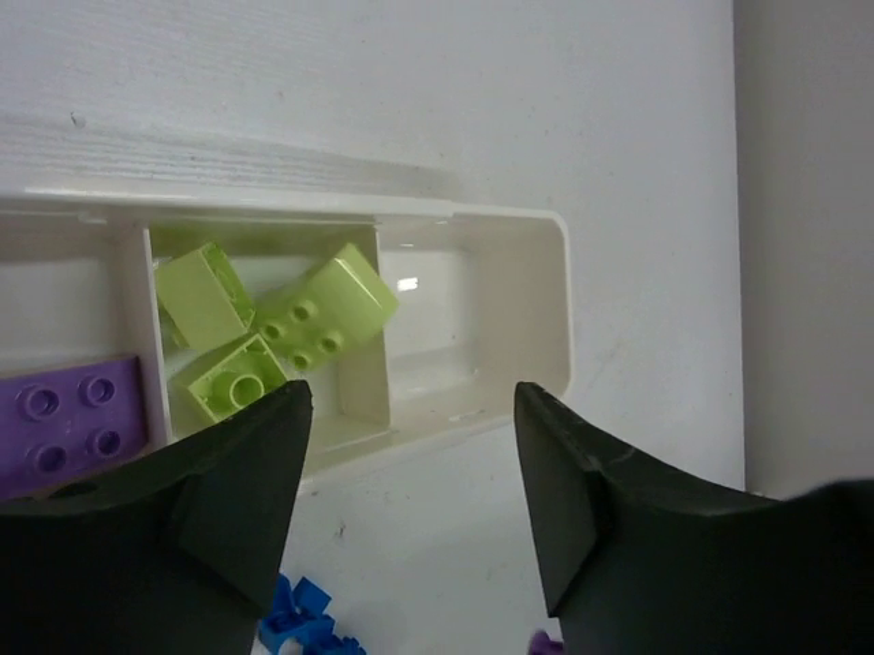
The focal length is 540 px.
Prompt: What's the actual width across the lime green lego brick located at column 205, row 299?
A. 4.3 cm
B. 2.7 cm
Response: B. 2.7 cm

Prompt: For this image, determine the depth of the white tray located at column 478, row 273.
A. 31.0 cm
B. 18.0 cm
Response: A. 31.0 cm

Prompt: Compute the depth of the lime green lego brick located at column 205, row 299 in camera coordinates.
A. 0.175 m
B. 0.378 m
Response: A. 0.175 m

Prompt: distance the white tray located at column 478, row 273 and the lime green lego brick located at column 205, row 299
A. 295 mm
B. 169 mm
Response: B. 169 mm

